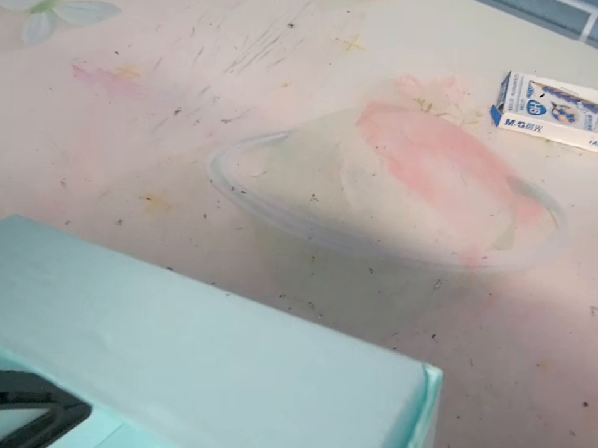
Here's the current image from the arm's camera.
The camera is separated from the spot at pixel (405,44) by 16.4in.
The camera is separated from the spot at pixel (220,53) by 17.0in.
The camera is separated from the spot at pixel (384,144) by 14.0in.
The camera is separated from the spot at pixel (242,90) by 15.9in.
The camera is separated from the spot at pixel (255,332) by 4.2in.
The camera is separated from the spot at pixel (558,102) by 13.5in.
